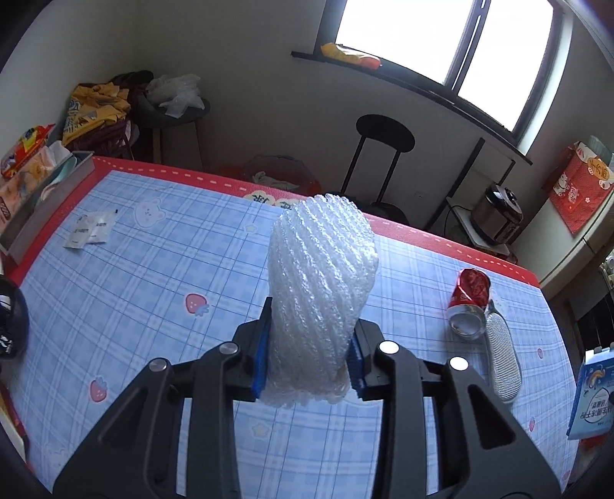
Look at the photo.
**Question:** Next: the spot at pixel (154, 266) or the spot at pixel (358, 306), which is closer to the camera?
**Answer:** spot at pixel (358, 306)

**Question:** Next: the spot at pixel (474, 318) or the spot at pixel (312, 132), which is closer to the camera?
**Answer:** spot at pixel (474, 318)

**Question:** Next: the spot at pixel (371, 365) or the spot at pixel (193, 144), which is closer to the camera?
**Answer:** spot at pixel (371, 365)

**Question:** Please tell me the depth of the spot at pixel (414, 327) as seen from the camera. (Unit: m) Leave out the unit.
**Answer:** 0.264

